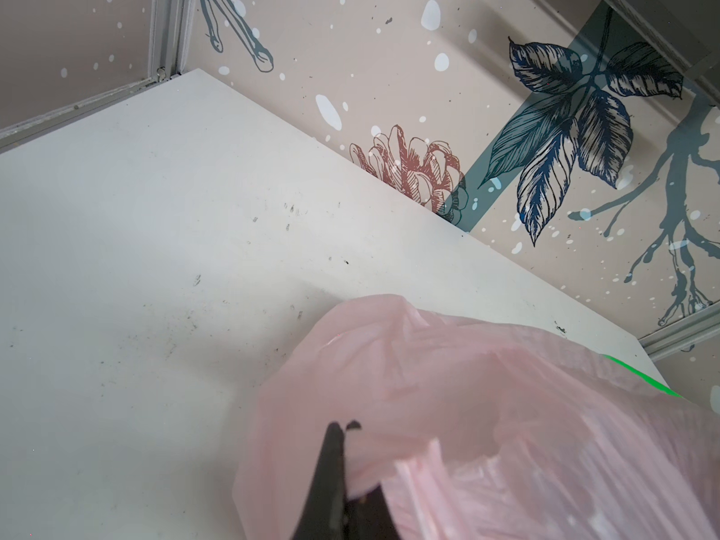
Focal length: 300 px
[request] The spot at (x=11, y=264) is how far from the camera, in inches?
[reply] 7.8 inches
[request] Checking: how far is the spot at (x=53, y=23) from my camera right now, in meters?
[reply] 0.304 meters
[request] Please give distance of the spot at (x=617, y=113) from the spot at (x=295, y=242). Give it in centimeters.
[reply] 56.8 centimeters
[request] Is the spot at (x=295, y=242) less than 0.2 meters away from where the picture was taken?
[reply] no
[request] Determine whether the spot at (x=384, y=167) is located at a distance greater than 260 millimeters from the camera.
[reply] yes
